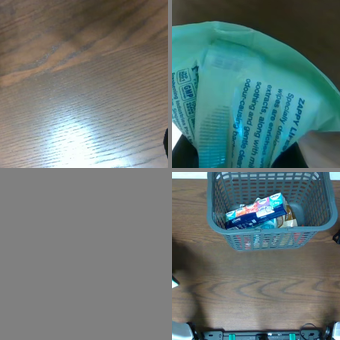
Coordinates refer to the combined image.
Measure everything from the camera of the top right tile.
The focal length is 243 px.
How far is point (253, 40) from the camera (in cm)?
8.5
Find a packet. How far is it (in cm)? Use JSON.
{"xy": [237, 93], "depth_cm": 7.3}
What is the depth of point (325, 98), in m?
0.083
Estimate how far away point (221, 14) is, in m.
0.098
